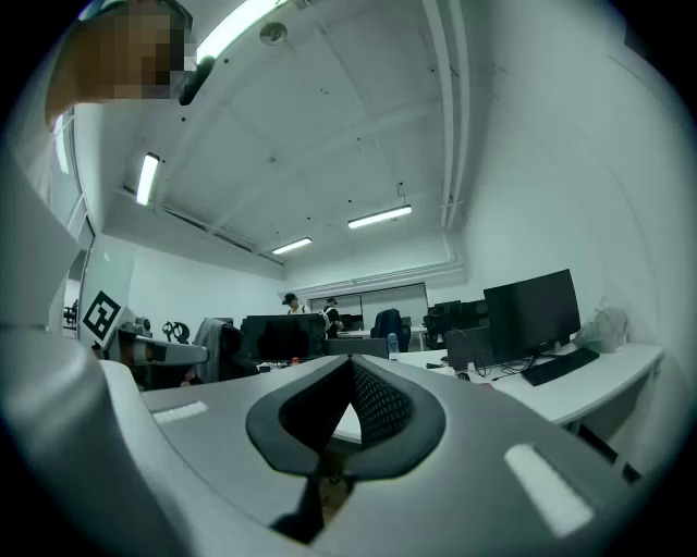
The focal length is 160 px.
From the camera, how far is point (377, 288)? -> about 4.40 m
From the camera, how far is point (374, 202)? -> about 3.28 m
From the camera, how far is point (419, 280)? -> about 3.88 m
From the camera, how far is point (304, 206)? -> about 3.25 m
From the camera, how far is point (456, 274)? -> about 3.49 m
